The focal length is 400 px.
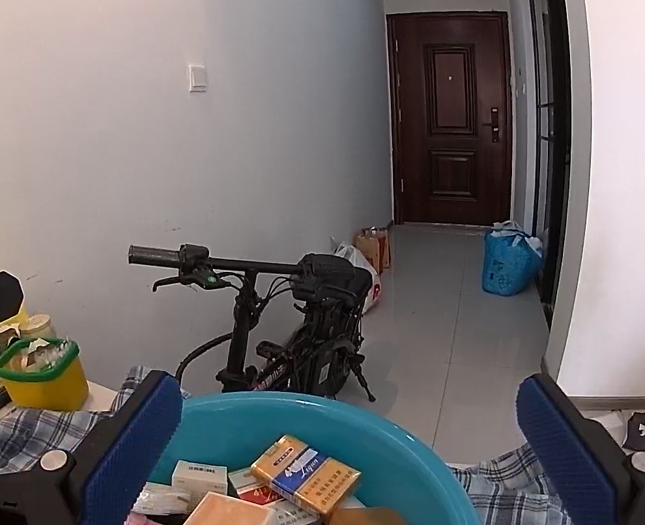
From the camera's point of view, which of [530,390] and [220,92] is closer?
[530,390]

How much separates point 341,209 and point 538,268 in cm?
135.9

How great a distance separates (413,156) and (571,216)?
2.706 meters

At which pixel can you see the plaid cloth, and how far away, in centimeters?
(544, 522), 26.7 centimeters

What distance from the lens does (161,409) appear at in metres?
0.096

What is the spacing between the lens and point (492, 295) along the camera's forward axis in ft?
7.868

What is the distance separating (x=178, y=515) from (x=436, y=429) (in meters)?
1.322

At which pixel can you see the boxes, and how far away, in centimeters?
(306,473), 31.5 centimeters

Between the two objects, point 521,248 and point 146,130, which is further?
point 521,248

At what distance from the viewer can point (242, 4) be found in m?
1.335

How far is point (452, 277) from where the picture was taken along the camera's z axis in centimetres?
274.3

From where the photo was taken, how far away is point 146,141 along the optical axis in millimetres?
1034

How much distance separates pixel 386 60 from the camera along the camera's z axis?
350.0 centimetres

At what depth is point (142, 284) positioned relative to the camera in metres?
1.075

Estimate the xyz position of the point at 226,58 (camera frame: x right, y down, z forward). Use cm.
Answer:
(-36.4, -75.0, 131.9)

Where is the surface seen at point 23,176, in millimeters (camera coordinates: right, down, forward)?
(-656, -183, 680)

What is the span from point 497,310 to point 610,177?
1318mm

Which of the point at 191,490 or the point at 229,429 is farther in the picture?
the point at 229,429

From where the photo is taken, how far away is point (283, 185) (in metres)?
1.853
